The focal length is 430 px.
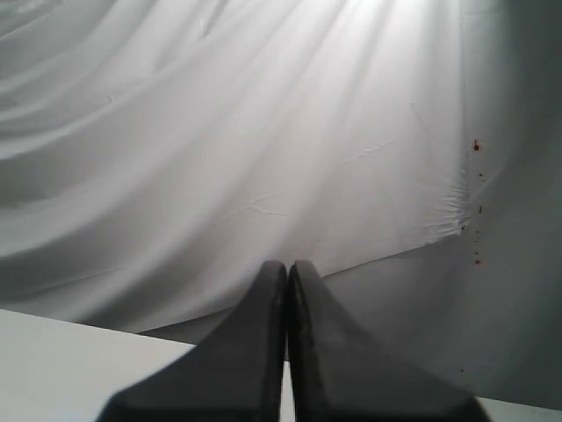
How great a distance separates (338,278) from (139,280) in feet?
1.707

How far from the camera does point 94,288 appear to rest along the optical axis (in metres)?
1.179

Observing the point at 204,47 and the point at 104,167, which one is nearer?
the point at 204,47

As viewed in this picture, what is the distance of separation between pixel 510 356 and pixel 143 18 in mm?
1173

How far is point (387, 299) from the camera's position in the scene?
101.2cm

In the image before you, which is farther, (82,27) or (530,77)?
(82,27)

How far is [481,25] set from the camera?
892 mm

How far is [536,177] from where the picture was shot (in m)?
0.906

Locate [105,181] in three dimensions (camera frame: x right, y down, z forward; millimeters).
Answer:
(-458, -34, 1143)

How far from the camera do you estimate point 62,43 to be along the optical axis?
1142 mm

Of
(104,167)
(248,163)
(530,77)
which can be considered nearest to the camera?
(530,77)

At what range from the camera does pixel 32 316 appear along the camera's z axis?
0.950 m

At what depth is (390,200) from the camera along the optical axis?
971 mm

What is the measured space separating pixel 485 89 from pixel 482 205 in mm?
243

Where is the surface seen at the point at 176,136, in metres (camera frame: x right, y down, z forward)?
(-0.256, -0.143, 1.076)

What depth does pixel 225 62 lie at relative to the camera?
40.54 inches

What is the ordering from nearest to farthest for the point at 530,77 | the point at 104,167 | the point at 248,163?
the point at 530,77 → the point at 248,163 → the point at 104,167

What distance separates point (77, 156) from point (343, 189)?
0.704 m

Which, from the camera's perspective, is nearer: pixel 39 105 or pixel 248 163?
pixel 248 163

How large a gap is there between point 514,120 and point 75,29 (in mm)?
1073

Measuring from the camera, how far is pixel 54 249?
1.186m

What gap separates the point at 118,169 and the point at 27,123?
0.956 feet

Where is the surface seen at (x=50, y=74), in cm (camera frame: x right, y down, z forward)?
(-60.7, -31.8, 115.6)
